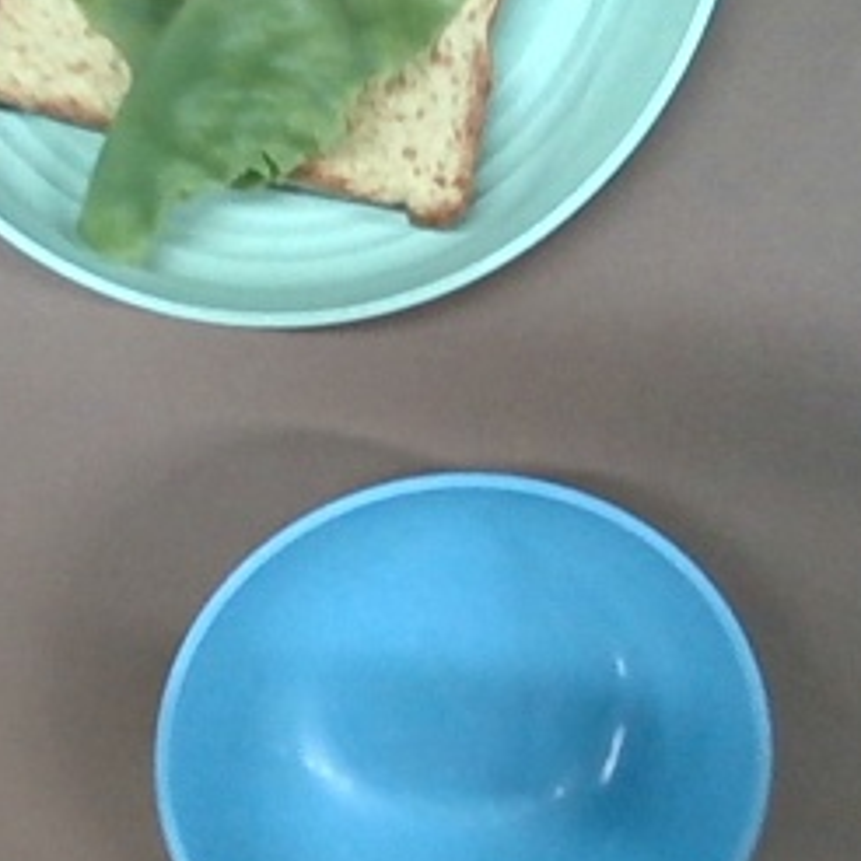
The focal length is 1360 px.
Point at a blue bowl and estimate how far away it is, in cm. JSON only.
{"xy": [463, 726], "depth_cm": 35.1}
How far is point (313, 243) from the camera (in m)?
0.320
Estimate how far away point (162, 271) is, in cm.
31.6
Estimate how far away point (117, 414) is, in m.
0.339
